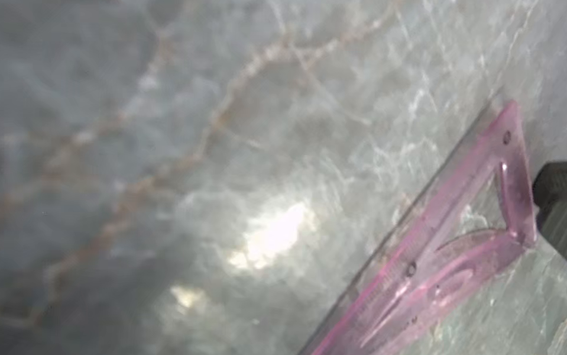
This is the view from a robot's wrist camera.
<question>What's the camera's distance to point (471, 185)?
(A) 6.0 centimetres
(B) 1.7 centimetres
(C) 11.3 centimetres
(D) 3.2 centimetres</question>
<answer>(C) 11.3 centimetres</answer>
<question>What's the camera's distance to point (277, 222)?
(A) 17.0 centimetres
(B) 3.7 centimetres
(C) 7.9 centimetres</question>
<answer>(C) 7.9 centimetres</answer>
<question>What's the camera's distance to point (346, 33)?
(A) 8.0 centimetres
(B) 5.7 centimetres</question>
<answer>(A) 8.0 centimetres</answer>
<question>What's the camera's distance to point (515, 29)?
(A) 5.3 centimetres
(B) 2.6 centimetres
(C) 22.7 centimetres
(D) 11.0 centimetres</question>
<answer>(D) 11.0 centimetres</answer>
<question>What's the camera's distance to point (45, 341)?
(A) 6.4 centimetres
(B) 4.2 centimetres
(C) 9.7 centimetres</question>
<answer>(A) 6.4 centimetres</answer>
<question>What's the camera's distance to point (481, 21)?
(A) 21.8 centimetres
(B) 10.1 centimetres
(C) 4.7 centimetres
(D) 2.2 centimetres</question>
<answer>(B) 10.1 centimetres</answer>
